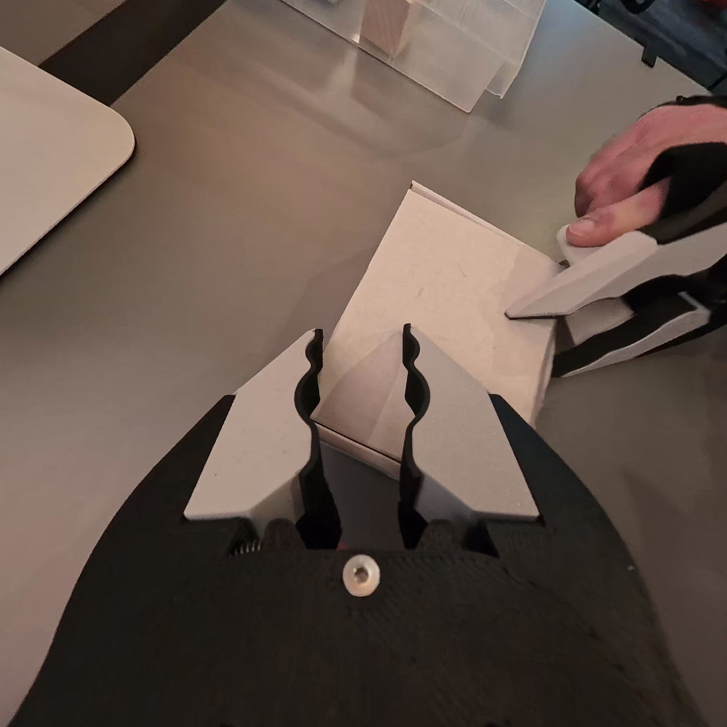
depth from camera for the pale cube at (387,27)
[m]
About 0.26 meters.
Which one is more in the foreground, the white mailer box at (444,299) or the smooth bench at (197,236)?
The white mailer box is nearer the lens.
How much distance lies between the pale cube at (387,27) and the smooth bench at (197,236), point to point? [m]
Roughly 0.25 meters in a straight line.
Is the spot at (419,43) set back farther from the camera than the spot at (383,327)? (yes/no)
Yes
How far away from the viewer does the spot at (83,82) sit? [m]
Approximately 0.20 meters.
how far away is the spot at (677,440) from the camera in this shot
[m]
Somewhere near 0.25 meters.
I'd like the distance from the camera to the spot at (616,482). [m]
0.23 meters, roughly.
